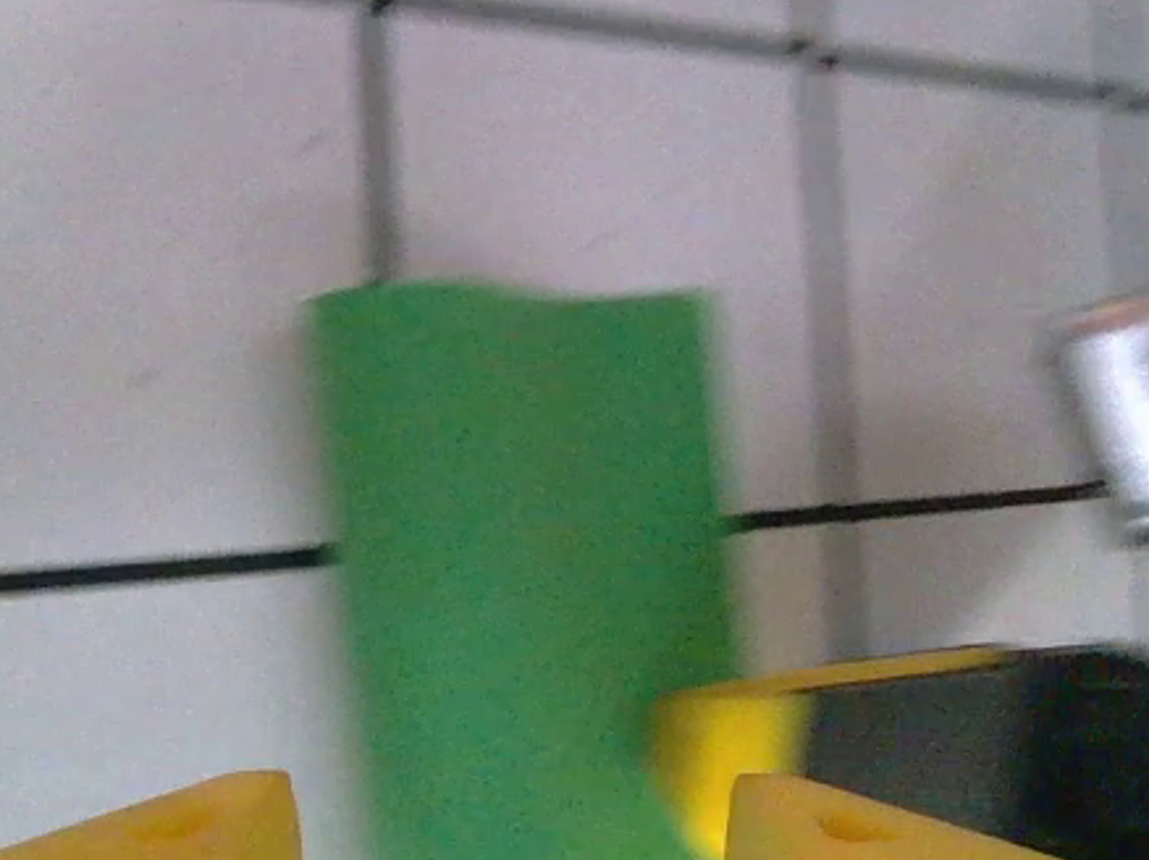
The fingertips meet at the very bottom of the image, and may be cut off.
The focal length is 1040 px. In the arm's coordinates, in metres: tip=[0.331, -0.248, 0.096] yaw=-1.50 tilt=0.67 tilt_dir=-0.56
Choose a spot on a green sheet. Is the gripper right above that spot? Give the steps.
Green sheet: pixel (518, 444)
Going straight down, the gripper lands at: (282, 677)
Gap right in the image ≈ 0.043 m
Gap up in the image ≈ 0.040 m
Image right, in the arm's axes = (cos(yaw), sin(yaw)) = (cos(-1.50), sin(-1.50)) = (0.071, -0.997)
Image up, in the arm's axes = (-sin(yaw), cos(yaw)) = (0.997, 0.071)
Move = gap right × image right + gap up × image up = 0.043 × (0.071, -0.997) + 0.040 × (0.997, 0.071) = (0.043, -0.040) m
New position = tip + move = (0.331, -0.248) + (0.043, -0.040) = (0.374, -0.288) m
Length of the move = √(0.043² + (-0.040)²) = 0.059 m
Lined up (within 0.02 m)? 0.059 ≥ 0.02, so no
